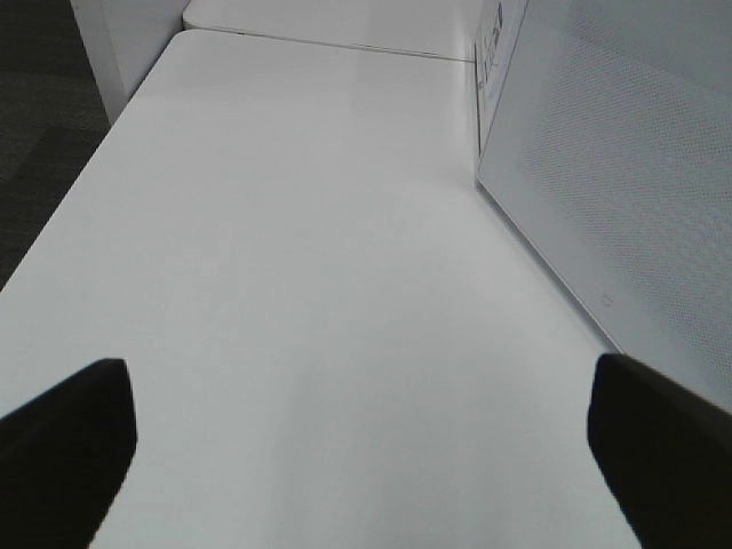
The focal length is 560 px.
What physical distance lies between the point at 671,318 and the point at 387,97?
1.254 ft

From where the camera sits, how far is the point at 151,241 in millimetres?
467

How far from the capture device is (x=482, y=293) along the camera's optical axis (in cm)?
44.9

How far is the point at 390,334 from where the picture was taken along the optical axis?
1.374 ft

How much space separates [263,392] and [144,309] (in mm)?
116

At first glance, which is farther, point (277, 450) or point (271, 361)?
point (271, 361)

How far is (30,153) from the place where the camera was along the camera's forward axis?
5.092 feet

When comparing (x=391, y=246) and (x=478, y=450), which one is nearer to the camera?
(x=478, y=450)

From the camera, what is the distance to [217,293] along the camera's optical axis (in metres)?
0.436

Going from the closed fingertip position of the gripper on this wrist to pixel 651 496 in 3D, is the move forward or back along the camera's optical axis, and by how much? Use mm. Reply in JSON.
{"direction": "back", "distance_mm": 20}

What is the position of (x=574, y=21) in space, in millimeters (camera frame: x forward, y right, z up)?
(373, 138, 150)

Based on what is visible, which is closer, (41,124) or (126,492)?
(126,492)

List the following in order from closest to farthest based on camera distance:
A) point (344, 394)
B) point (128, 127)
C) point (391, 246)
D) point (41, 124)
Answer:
point (344, 394)
point (391, 246)
point (128, 127)
point (41, 124)

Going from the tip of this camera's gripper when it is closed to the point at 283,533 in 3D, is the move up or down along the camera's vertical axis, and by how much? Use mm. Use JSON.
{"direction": "down", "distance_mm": 130}

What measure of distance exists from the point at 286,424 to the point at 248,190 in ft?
0.756

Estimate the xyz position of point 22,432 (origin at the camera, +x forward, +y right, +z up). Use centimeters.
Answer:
(8.7, -5.2, -2.8)

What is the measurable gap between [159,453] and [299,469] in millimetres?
87

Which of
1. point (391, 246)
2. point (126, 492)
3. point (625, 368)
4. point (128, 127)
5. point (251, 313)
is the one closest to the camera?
point (625, 368)

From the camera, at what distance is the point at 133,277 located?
44.1cm

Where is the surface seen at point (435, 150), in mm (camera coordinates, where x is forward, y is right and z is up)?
(566, 72, 100)

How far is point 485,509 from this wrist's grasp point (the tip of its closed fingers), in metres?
0.261

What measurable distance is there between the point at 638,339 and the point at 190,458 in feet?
0.985

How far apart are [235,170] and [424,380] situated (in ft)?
0.888

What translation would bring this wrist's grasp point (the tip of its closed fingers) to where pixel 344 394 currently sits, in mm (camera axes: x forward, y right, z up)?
(263, -13, -67)

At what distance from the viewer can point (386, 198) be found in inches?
20.36

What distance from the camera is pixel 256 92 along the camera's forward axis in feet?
2.032

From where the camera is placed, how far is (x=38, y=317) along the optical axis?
1.355 feet
